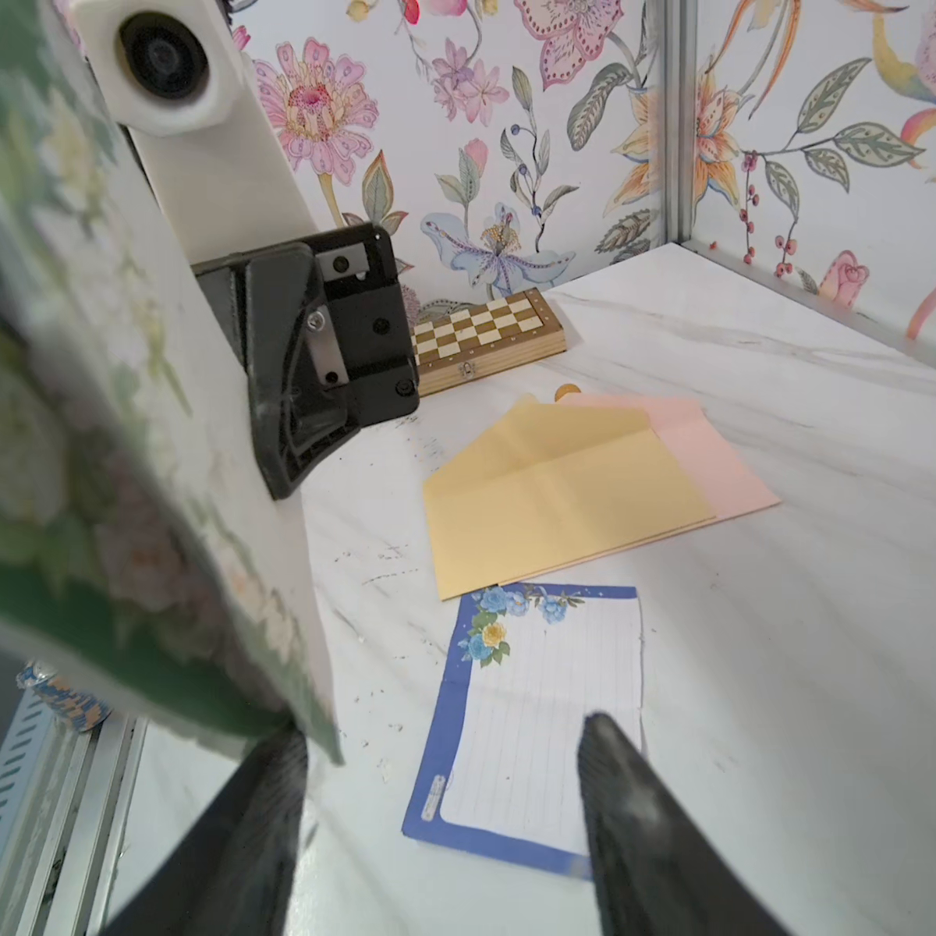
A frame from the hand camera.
What left-right shift would put the TCP in line with the envelope seen at [569, 485]? -> Right 11.1 cm
